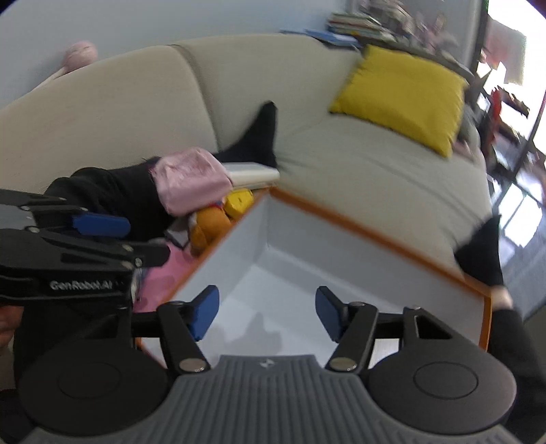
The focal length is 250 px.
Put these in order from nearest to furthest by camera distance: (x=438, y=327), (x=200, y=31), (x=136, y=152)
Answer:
(x=438, y=327)
(x=136, y=152)
(x=200, y=31)

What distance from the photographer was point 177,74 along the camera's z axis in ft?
1.207

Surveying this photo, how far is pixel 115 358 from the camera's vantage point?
53 mm

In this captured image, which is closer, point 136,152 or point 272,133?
point 136,152

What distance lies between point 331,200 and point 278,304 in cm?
22.2

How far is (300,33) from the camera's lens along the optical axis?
0.666 metres

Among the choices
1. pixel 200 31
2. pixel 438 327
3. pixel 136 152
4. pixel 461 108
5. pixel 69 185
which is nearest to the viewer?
pixel 438 327

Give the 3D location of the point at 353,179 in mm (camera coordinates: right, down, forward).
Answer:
(167, -102, 488)

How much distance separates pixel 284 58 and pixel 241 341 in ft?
1.943

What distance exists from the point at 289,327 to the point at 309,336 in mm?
26

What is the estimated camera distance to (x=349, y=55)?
72.0 centimetres

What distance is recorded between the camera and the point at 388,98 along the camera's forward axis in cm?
67.8

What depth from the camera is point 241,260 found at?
0.298m

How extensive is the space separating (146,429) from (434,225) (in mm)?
499

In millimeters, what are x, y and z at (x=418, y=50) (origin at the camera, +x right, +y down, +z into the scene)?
(601, -731, 698)

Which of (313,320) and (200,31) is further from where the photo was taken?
(200,31)

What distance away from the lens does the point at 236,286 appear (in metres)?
0.310

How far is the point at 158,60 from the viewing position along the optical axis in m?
0.341

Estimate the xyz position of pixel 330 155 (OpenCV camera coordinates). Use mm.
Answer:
(134, -168, 549)

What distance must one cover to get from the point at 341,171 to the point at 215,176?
1.006ft

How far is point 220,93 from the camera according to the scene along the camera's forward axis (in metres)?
0.430

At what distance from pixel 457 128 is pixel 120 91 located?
0.932m

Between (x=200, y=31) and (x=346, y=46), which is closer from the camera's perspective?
(x=200, y=31)
